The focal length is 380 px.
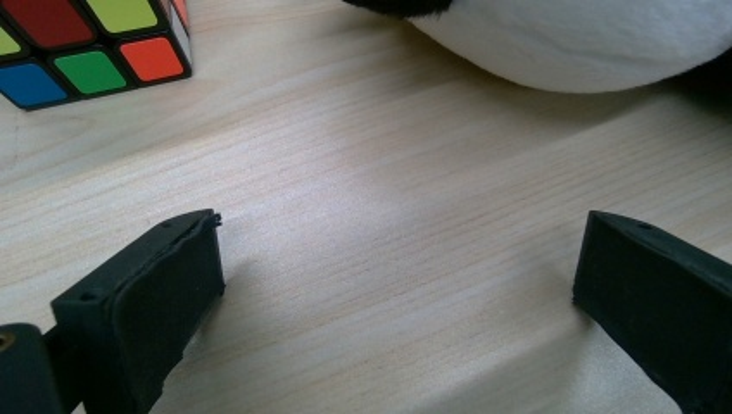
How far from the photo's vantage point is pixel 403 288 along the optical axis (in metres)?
0.10

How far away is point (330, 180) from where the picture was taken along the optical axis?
0.11m

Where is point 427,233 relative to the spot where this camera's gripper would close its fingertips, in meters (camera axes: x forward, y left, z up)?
(-0.010, -0.007, 0.000)

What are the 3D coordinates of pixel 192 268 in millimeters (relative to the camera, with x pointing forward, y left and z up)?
(73, 34, -12)

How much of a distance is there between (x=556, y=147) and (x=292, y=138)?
0.08m

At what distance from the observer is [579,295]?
0.306 ft

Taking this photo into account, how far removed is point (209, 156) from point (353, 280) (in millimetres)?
59

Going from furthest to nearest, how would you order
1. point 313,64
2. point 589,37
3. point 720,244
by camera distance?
point 313,64 > point 720,244 > point 589,37

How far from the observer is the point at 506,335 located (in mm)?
92

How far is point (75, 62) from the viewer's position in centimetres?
11.2

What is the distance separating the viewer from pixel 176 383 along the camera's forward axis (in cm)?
8.7

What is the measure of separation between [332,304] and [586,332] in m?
0.06

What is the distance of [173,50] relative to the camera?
0.12m

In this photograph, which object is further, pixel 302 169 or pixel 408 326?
pixel 302 169

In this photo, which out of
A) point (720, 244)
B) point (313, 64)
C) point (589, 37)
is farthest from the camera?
point (313, 64)

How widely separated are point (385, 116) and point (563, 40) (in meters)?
0.06

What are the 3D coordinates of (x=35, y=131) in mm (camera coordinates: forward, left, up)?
(119, 106, 24)

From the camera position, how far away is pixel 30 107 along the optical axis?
121 mm

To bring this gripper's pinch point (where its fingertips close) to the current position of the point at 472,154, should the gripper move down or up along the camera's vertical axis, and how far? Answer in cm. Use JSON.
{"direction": "up", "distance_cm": 2.4}

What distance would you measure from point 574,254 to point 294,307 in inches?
2.99

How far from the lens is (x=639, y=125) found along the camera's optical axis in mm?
121

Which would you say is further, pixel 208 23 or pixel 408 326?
pixel 208 23

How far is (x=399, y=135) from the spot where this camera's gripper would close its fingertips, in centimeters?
3.1

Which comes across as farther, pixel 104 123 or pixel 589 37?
pixel 104 123

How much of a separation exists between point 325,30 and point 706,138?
134mm

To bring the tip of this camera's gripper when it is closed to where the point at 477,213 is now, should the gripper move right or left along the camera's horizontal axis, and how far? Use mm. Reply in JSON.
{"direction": "right", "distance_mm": 22}

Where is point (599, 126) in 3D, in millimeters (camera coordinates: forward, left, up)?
(121, -76, 26)
